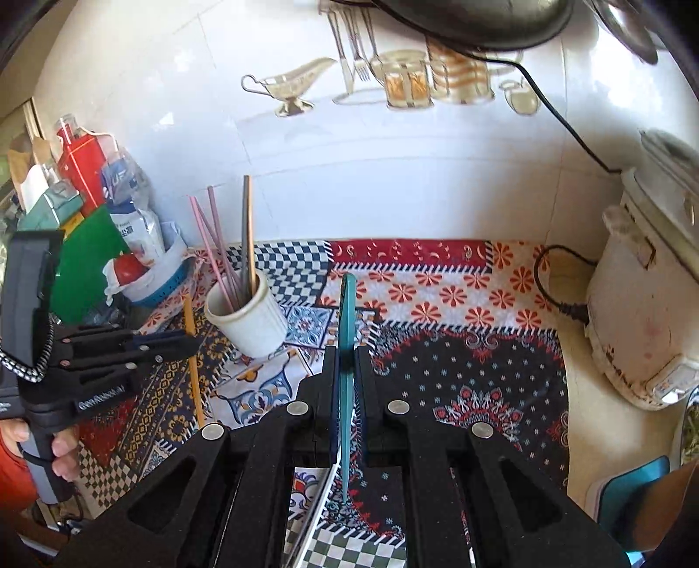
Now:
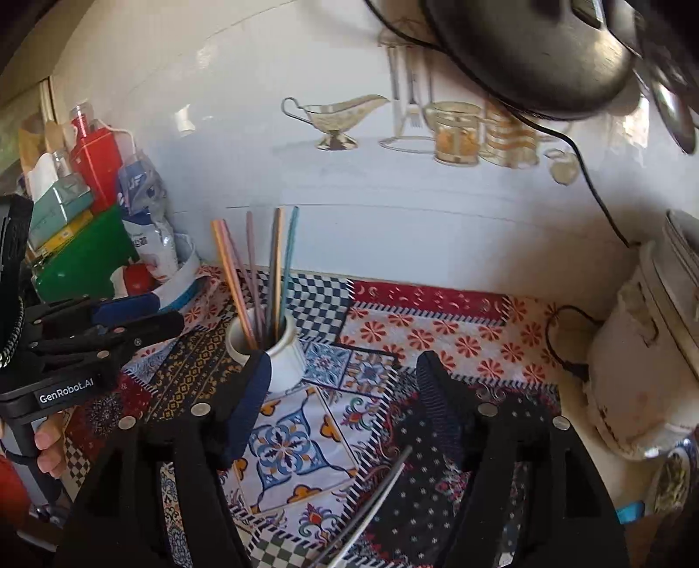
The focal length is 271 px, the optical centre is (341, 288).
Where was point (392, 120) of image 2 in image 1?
[342, 78]
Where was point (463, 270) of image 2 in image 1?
[438, 217]
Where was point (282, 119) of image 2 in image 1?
[243, 96]
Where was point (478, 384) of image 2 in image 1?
[466, 332]
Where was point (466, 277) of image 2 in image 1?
[442, 225]
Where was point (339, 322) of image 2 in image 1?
[319, 285]
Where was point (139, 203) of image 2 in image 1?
[122, 194]
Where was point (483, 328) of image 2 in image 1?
[468, 277]
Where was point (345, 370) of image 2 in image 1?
[326, 329]
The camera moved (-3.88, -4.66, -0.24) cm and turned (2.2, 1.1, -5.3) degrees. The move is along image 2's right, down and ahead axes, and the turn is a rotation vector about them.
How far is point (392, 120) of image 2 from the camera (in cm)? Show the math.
In image 1: (342, 78)
Lens distortion: too large to triangulate
Depth ≈ 25.6 cm
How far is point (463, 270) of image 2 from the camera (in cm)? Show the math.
In image 1: (438, 217)
Lens distortion: too large to triangulate
Depth ≈ 35.9 cm
